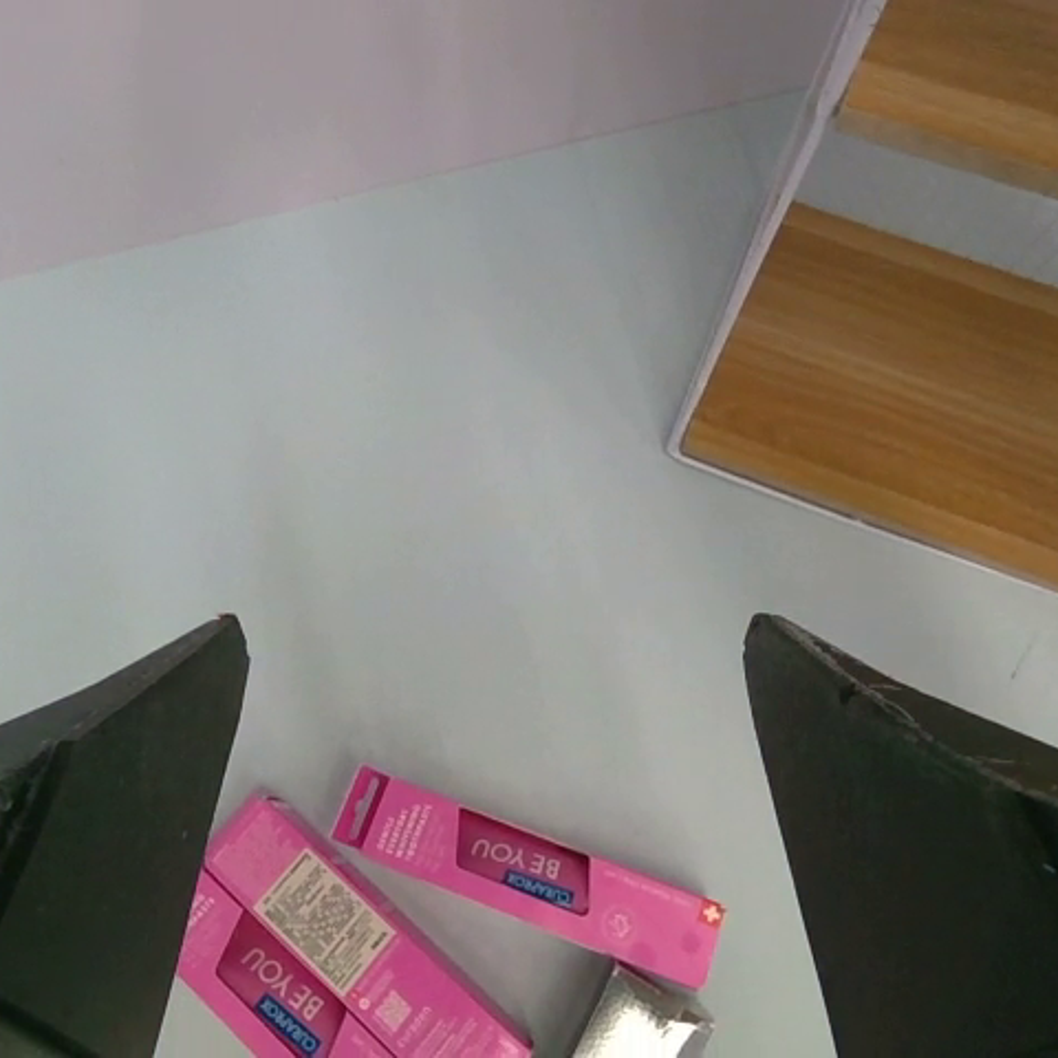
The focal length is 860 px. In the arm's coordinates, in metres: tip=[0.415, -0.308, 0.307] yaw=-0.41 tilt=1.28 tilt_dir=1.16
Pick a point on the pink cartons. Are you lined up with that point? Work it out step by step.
Pink cartons: at (353, 959)
Going straight down, the gripper lands at: (489, 804)
Offset right in the image ~ -0.057 m
Offset up in the image ~ -0.066 m
Image right, in the arm's axes = (cos(yaw), sin(yaw)) = (cos(-0.41), sin(-0.41)) = (0.917, -0.399)
Image up, in the arm's axes = (-sin(yaw), cos(yaw)) = (0.399, 0.917)
Move = offset right * image right + offset up * image up = -0.057 * (0.917, -0.399) + (-0.066) * (0.399, 0.917) = (-0.079, -0.038) m
Goal = tip + move = (0.415, -0.308) + (-0.079, -0.038) = (0.336, -0.346) m
Distance to move = sqrt((-0.079)**2 + (-0.038)**2) = 0.088 m
Lined up (within 0.02 m)? 0.088 >= 0.02, so no
